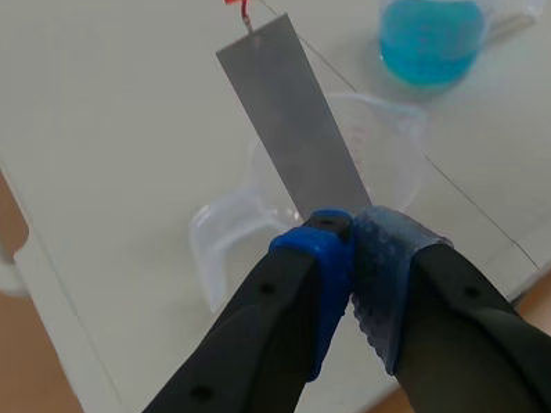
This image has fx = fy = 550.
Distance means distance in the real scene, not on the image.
<question>Find the distance between the point at (456, 78) and the point at (194, 151). Round it.</question>
<answer>Approximately 0.20 m</answer>
<question>Find the distance between the point at (220, 272) and the point at (411, 135). Round it.</question>
<answer>Approximately 0.13 m</answer>
<question>Find the distance between the point at (460, 276) and the point at (435, 324). Round it.</question>
<answer>Approximately 0.01 m</answer>
